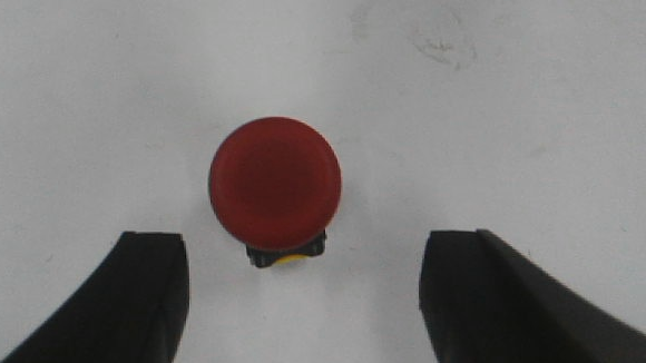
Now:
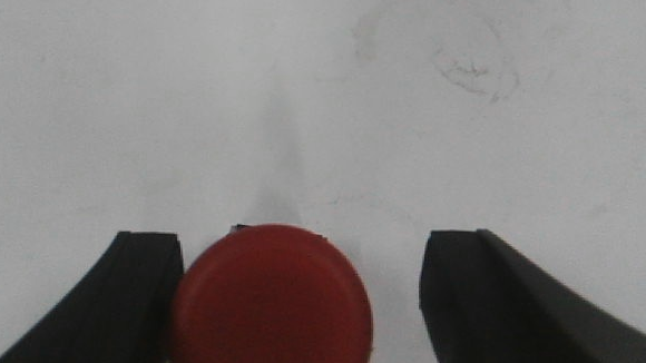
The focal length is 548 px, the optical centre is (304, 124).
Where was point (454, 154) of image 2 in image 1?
[429, 108]
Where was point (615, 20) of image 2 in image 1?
[548, 10]
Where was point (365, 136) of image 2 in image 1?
[360, 94]
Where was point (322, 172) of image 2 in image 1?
[328, 121]
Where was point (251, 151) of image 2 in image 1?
[273, 106]
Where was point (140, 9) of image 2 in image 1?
out of view
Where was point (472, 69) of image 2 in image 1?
[441, 46]
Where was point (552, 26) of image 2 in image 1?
[501, 14]
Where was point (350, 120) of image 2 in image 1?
[348, 83]
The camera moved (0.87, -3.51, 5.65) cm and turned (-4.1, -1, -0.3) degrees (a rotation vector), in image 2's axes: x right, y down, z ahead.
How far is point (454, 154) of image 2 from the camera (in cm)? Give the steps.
Match in image 1: (429, 108)
Lens distortion: small
With the camera's turn undone = (429, 108) rotated by (4.1, 1, 0.3) degrees = (440, 69)
Disparity in y = 69 − 154 = -85 px
Pixels from centre = 69 − 124 = -55 px
Depth = (focal length × move down − pixels from centre × move ahead) ÷ disparity = (548 × (-3.51) − (-55) × 5.65) ÷ (-85) = (-1923.48 − (-310.75)) ÷ (-85) = -1612.73 ÷ (-85) = 19.0 cm
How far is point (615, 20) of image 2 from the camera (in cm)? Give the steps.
Match in image 1: (548, 10)
Lens distortion: small
With the camera's turn undone = (548, 10) rotated by (4.1, 1, 0.3) degrees = (565, -31)
Disparity in y = -31 − 20 = -51 px
Pixels from centre = -31 − 124 = -155 px
Depth = (focal length × move down − pixels from centre × move ahead) ÷ disparity = (548 × (-3.51) − (-155) × 5.65) ÷ (-51) = (-1923.48 − (-875.75)) ÷ (-51) = -1047.73 ÷ (-51) = 20.5 cm
